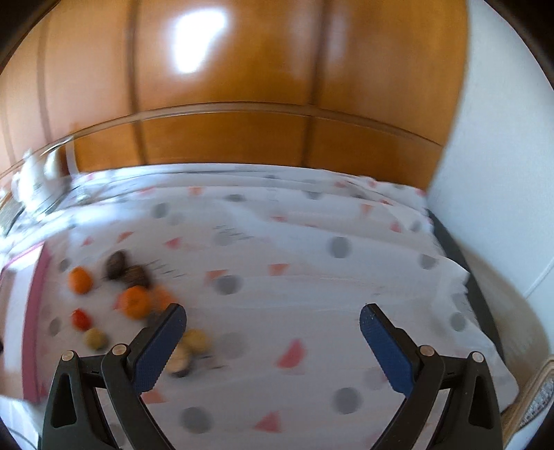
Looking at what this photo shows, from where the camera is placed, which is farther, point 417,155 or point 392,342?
point 417,155

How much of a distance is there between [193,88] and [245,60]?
0.117 meters

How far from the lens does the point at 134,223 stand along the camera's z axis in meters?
0.323

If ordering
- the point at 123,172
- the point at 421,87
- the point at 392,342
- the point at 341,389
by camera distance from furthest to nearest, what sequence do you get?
the point at 123,172, the point at 421,87, the point at 341,389, the point at 392,342

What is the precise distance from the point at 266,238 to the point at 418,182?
1.522ft

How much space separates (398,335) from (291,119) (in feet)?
1.391

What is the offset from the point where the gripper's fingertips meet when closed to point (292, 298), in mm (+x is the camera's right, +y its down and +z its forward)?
(23, 33, 121)

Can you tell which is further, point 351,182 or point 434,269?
point 351,182

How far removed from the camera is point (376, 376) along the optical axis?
0.594ft

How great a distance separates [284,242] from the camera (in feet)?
1.021

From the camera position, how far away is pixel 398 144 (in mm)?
401

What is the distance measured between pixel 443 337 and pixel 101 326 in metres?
0.455

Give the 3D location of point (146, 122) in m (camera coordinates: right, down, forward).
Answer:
(-0.281, -0.267, 0.360)

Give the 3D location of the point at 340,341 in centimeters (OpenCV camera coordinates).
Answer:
(7.7, 11.3, 21.3)

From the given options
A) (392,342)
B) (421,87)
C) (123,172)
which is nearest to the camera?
(392,342)

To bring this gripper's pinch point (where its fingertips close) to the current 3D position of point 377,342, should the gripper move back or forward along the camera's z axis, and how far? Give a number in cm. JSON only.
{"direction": "back", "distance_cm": 4.7}

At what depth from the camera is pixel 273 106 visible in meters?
0.364

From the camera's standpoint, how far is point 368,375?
18.3cm

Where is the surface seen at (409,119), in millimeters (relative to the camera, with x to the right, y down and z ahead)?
(314, -280, 352)

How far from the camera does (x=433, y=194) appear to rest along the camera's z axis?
47.1cm

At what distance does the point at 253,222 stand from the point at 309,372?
22.9cm

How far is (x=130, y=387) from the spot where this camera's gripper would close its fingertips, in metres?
0.097

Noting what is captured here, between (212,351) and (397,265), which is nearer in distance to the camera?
(212,351)

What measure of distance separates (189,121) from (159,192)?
168 millimetres

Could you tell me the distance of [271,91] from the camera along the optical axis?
0.339m

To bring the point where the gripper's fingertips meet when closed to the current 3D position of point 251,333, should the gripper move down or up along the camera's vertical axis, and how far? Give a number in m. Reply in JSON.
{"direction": "down", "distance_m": 0.063}

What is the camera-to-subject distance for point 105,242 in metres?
0.283
